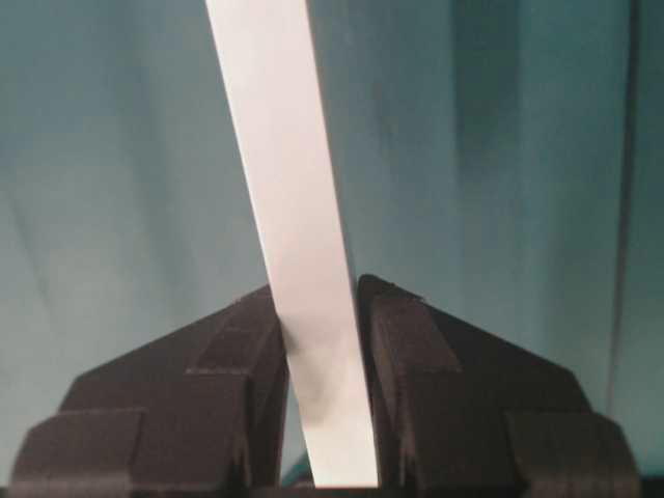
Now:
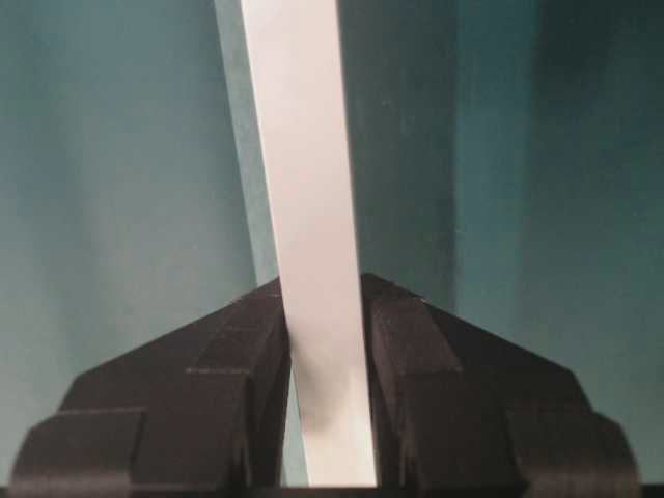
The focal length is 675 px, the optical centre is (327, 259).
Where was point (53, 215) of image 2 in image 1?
[130, 113]
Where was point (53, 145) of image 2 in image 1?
[131, 67]
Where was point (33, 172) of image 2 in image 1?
[118, 85]
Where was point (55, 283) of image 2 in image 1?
[131, 159]
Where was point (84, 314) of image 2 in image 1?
[149, 181]
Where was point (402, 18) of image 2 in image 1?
out of view
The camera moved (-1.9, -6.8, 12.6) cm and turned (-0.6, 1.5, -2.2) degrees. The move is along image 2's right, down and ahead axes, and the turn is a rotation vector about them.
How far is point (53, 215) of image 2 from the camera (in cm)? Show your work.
Match in image 1: (130, 113)
Lens distortion: small
Without the rotation = (130, 113) rotated by (0.6, -1.5, 2.2) degrees = (116, 97)
Parallax in y = 97 − 215 = -118 px
Pixels from centre = 97 − 259 = -162 px
Depth = (focal length × move down − pixels from centre × move ahead) / parallax = (675 × (-6.8) − (-162) × 12.6) / (-118) = (-4590 − (-2041.2)) / (-118) = -2548.8 / (-118) = 21.6 cm
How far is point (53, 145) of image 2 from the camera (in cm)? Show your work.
Match in image 1: (131, 67)
Lens distortion: small
Without the rotation = (131, 67) rotated by (0.6, -1.5, 2.2) degrees = (119, 50)
Parallax in y = 50 − 145 = -95 px
Pixels from centre = 50 − 259 = -209 px
Depth = (focal length × move down − pixels from centre × move ahead) / parallax = (675 × (-6.8) − (-209) × 12.6) / (-95) = (-4590 − (-2633.4)) / (-95) = -1956.6 / (-95) = 20.6 cm
